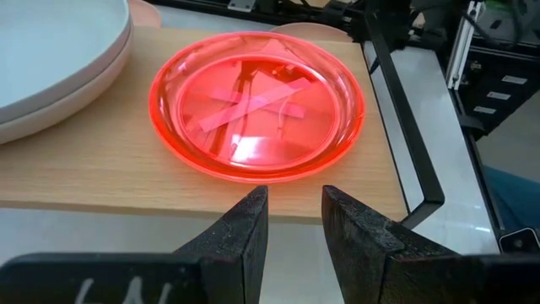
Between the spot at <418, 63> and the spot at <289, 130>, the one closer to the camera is the spot at <289, 130>.
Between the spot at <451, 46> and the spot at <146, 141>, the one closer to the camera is the spot at <146, 141>.
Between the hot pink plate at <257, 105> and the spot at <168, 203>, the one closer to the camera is the spot at <168, 203>.
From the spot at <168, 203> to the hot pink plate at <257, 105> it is 10 centimetres.
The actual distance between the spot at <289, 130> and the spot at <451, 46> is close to 47 centimetres.
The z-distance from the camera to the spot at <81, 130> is 19 centimetres.
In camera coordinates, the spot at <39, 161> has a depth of 17 centimetres.
